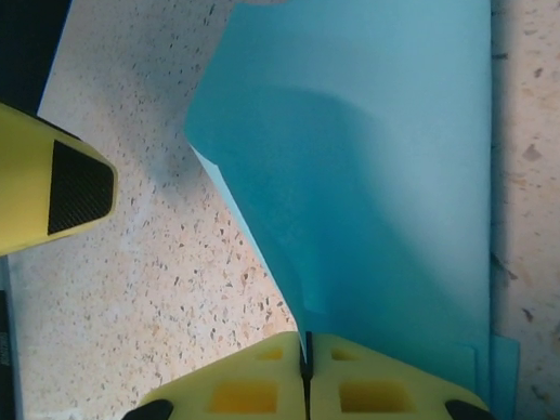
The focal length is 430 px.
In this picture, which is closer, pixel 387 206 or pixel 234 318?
pixel 387 206

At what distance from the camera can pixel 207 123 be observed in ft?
0.550

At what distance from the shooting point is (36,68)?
0.543 m

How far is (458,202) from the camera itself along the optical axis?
8.4 cm

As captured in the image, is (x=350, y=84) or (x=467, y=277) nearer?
(x=467, y=277)

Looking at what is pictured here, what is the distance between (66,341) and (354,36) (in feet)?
0.832

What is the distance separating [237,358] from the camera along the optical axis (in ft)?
0.254

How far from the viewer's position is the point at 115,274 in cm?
22.8

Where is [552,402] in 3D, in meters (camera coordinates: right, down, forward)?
(0.045, 0.032, 0.068)

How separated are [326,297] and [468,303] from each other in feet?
0.120

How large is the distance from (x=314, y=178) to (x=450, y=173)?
0.040 metres

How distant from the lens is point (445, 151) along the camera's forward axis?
8.8 centimetres

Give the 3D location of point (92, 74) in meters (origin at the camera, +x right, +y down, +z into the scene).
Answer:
(-0.154, -0.112, 0.352)

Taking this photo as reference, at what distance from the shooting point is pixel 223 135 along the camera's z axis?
157mm

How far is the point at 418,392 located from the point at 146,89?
0.227 metres

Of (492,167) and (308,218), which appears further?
(308,218)

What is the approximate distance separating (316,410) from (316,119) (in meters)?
0.081

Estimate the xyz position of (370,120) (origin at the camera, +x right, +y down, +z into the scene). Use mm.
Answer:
(23, -22, 104)

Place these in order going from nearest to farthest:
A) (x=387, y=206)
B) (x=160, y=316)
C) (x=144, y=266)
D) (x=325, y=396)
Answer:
(x=325, y=396) < (x=387, y=206) < (x=160, y=316) < (x=144, y=266)

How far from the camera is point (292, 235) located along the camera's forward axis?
11.9 centimetres

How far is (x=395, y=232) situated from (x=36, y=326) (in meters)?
0.334

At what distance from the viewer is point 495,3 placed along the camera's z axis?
88mm

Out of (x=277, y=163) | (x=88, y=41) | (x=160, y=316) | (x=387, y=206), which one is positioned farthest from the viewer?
(x=88, y=41)
